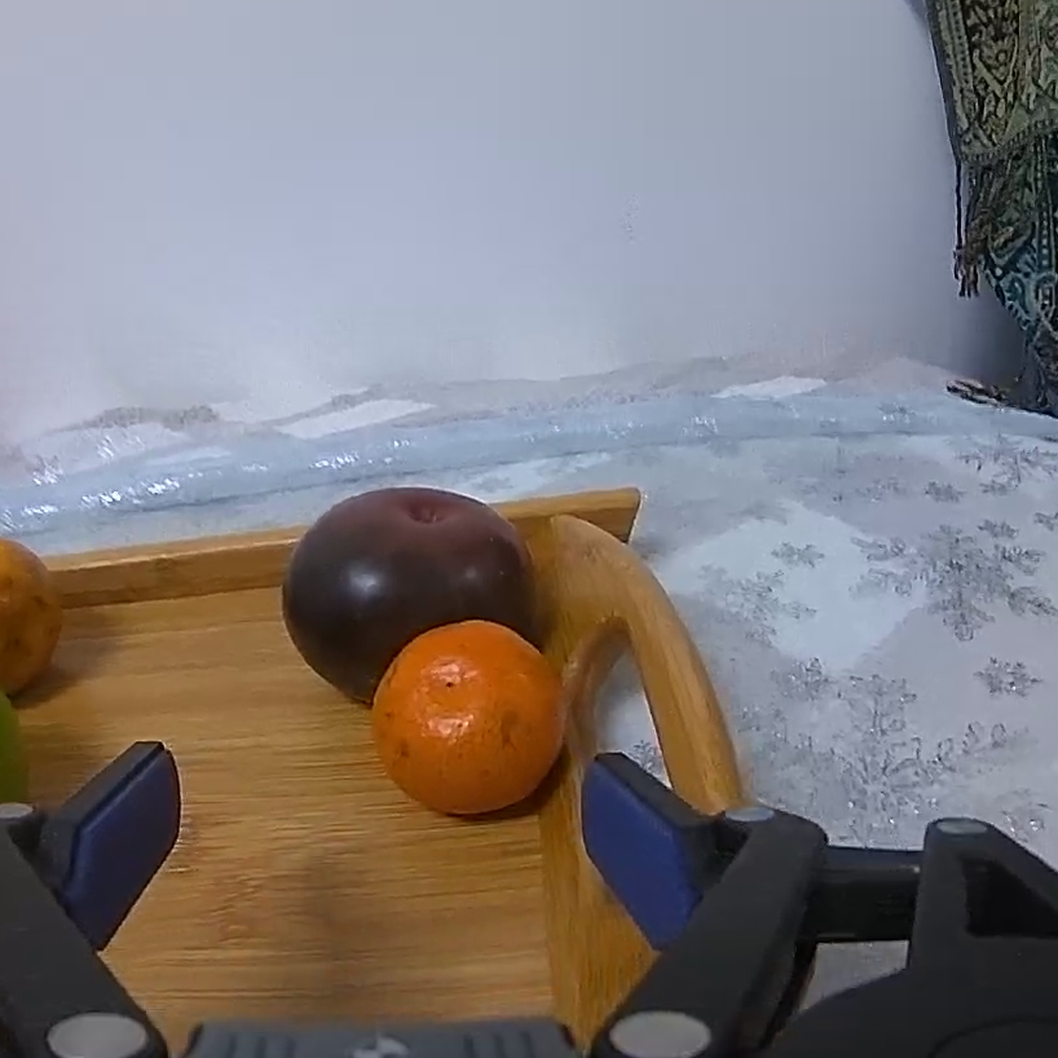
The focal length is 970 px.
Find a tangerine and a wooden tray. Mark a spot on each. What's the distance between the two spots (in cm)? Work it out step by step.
Tangerine: pixel (470, 712), depth ≈ 19.3 cm
Wooden tray: pixel (312, 893), depth ≈ 19.4 cm
Gap across the image ≈ 5.2 cm
Depth gap = 19.4 - 19.3 = 0.1 cm
Total distance = sqrt(gap across the image^2 + depth gap^2) = sqrt(5.2^2 + 0.1^2) = 5.2 cm
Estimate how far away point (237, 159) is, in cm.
59.1
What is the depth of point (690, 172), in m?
0.566
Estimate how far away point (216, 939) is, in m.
0.185
